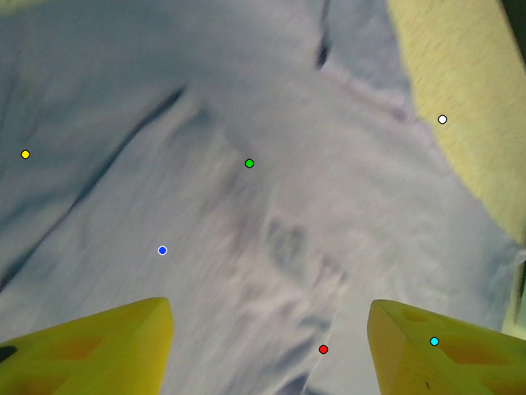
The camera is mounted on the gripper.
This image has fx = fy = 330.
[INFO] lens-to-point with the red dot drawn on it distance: 24.2 cm
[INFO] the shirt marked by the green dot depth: 20.1 cm
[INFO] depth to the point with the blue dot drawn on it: 17.0 cm
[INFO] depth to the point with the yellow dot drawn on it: 13.4 cm
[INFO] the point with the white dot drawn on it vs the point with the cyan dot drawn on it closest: The point with the cyan dot drawn on it
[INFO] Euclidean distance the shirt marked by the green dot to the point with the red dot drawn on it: 15.0 cm
